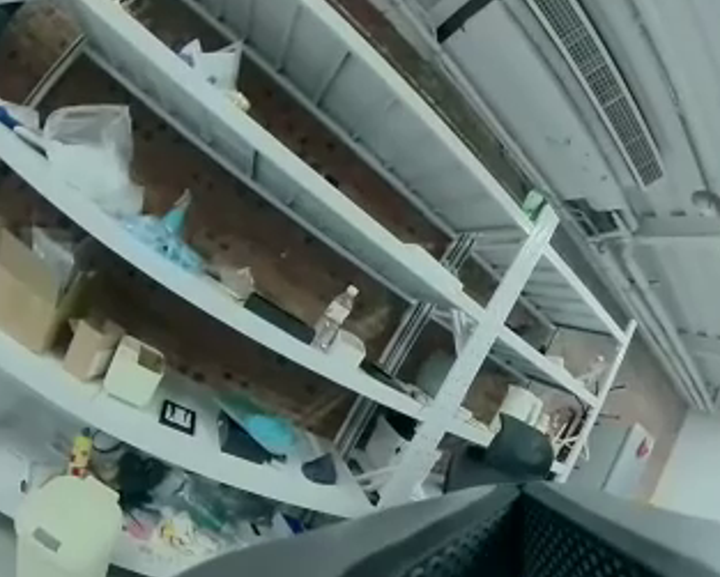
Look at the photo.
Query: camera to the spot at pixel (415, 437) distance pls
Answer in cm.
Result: The spot at pixel (415, 437) appears at a camera distance of 115.8 cm.
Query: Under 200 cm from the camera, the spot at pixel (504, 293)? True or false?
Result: true
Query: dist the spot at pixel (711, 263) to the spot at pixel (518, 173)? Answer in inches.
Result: The direct distance between the spot at pixel (711, 263) and the spot at pixel (518, 173) works out to 62.1 in.
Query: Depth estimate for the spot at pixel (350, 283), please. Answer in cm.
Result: The camera is separated from the spot at pixel (350, 283) by 168.2 cm.
